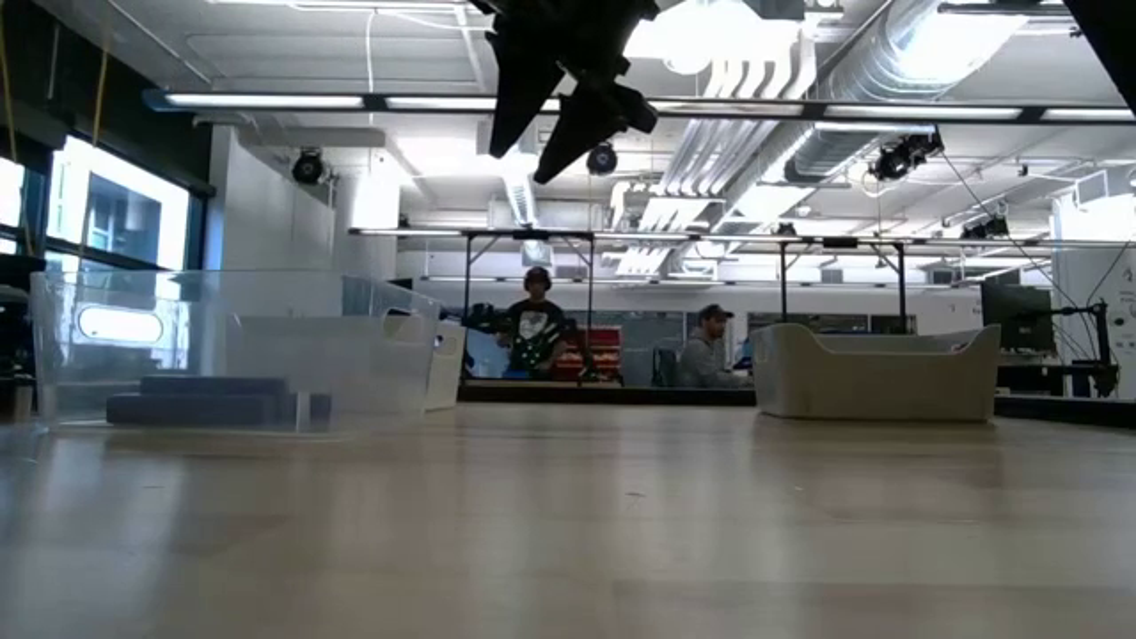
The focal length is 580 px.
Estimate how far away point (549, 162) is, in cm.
44.6
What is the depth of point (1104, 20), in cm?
38.8
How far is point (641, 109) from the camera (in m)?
0.445
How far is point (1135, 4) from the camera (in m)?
0.368
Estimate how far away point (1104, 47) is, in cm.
39.5
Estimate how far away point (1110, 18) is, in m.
0.385
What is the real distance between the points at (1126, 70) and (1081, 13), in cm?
4.9
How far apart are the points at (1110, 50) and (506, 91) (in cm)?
41.1
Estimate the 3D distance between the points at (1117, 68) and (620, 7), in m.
0.342
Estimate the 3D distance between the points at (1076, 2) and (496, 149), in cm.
41.4
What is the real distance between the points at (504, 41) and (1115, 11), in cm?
40.1
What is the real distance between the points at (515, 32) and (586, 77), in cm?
7.4
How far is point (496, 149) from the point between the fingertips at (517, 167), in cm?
2.9
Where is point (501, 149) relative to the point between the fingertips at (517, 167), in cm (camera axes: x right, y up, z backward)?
-0.9, 0.5, 2.8
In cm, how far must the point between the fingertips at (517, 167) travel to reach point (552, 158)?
3.2
